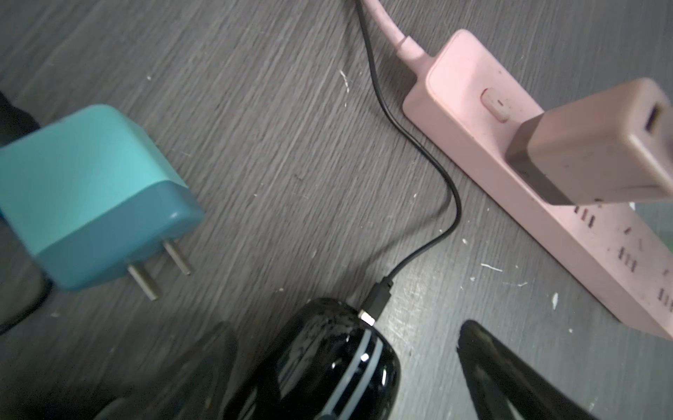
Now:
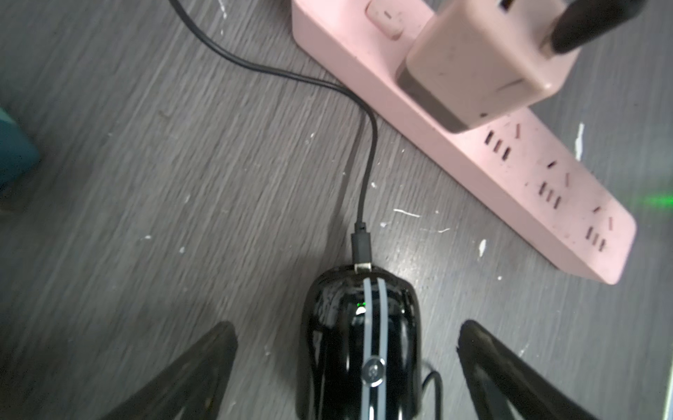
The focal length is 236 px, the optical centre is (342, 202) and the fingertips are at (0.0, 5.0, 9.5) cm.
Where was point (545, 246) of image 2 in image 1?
[615, 302]
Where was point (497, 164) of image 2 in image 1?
[585, 231]
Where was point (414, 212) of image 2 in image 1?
[497, 266]
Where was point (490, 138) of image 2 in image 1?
[578, 208]
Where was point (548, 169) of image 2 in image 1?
[625, 235]
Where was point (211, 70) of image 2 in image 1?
[336, 137]
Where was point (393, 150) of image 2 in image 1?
[480, 209]
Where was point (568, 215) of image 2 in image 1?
[643, 277]
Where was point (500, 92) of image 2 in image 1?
[627, 190]
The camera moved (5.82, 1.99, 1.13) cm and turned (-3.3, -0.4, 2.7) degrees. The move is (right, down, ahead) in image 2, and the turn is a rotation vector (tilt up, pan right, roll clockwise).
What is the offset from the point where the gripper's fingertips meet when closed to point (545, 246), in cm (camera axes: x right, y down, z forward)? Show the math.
Match in image 1: (615, 302)
Lens distortion: small
Without the rotation = (615, 302) rotated by (3.3, 0.4, -2.7) degrees = (617, 274)
Disparity in x = 617 - 545 = 72 px
Pixels from centre = 617 - 342 = 275 px
Depth = (focal length × move right - pixels from centre × move ahead) / disparity = (236 × 5.82 - 275 × 1.13) / 72 = (1373.52 - 310.75) / 72 = 1062.77 / 72 = 14.8 cm
Right of the camera ≈ 12.8 cm
Down from the camera ≈ 2.6 cm
Offset = (right, down, depth) - fingertips = (12.8, 2.6, 14.8) - (0.0, 5.0, 9.5) = (12.8, -2.4, 5.3) cm
Between the fingers? no
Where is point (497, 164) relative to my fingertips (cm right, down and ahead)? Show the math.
Match in image 1: (585, 231)
Lens distortion: small
Without the rotation = (585, 231) rotated by (3.3, 0.4, -2.7) degrees = (588, 206)
Disparity in x = 588 - 497 = 91 px
Pixels from centre = 588 - 342 = 246 px
Depth = (focal length × move right - pixels from centre × move ahead) / disparity = (236 × 5.82 - 246 × 1.13) / 91 = (1373.52 - 277.98) / 91 = 1095.54 / 91 = 12.0 cm
Right of the camera = (x - centre x) × depth / focal length = (497 - 342) × 12.0 / 236 = 7.9 cm
Down from the camera = (y - centre y) × depth / focal length = (164 - 202) × 12.0 / 236 = -1.9 cm
Offset = (right, down, depth) - fingertips = (7.9, -1.9, 12.0) - (0.0, 5.0, 9.5) = (7.9, -6.9, 2.5) cm
Between the fingers? no
